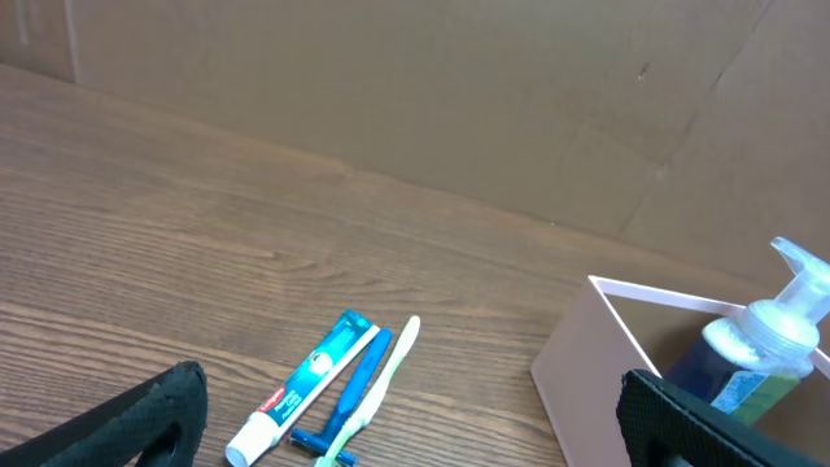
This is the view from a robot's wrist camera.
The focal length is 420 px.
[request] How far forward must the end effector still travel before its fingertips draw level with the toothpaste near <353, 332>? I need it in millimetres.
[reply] 182 mm.
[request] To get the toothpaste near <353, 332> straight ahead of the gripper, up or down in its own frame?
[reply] Down.
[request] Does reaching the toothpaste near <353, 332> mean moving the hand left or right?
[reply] Left.
